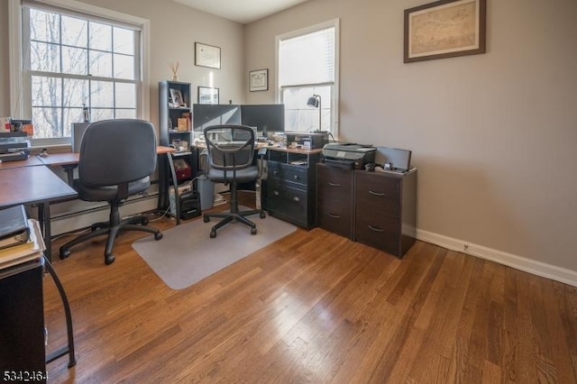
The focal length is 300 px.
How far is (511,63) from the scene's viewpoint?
213 cm

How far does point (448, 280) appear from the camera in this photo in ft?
6.76

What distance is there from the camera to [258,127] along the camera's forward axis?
359 centimetres

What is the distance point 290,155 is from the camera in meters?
3.13

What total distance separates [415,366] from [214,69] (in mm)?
3835

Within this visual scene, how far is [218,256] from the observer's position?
93.0 inches

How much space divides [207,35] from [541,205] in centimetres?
388

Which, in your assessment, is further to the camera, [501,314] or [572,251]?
[572,251]

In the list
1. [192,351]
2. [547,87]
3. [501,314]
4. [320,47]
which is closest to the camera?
[192,351]

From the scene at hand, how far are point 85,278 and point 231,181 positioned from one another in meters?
1.32

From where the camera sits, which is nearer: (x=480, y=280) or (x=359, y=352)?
(x=359, y=352)

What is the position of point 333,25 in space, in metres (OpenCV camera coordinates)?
(0.47, -1.74, 3.12)

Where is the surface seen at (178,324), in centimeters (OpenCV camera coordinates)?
(-59, 71, 160)

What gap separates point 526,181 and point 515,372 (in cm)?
142

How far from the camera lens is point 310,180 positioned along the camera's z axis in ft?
9.55

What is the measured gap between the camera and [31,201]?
1206mm

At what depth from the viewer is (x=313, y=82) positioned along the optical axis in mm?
3438

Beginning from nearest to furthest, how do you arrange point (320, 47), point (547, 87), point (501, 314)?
point (501, 314), point (547, 87), point (320, 47)

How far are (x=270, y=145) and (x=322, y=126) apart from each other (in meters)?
0.65

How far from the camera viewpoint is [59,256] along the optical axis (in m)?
2.32

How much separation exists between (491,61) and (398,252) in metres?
1.59

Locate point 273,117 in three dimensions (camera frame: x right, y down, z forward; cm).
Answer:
(-17, -87, 349)

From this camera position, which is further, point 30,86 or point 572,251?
point 30,86
